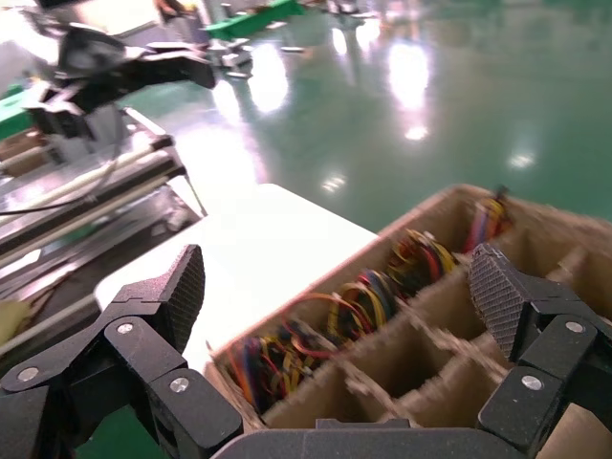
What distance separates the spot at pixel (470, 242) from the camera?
49.5 cm
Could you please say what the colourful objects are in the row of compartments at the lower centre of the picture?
Bundles of wires
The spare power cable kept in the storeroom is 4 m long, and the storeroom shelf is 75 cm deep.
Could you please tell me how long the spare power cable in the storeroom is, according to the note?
4 m
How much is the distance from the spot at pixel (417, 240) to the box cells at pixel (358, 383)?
17.8 cm
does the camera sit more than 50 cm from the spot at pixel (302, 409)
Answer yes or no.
no
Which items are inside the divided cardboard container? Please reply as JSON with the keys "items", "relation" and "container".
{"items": "bundles of colourful wires", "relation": "in", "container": "divided cardboard box"}
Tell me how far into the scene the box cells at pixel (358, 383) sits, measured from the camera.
38.0 cm
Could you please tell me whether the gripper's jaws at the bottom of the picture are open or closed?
Open
